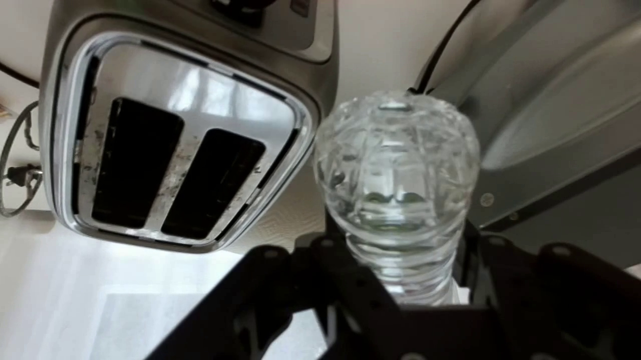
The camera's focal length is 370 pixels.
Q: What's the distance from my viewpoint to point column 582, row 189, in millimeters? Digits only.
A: 262
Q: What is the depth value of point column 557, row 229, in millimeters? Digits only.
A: 276
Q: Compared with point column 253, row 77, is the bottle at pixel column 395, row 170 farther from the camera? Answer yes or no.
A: no
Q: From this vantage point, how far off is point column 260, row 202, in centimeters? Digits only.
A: 26.7
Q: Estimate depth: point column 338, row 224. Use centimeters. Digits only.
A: 14.2
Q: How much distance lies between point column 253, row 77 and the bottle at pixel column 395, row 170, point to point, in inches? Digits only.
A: 3.6
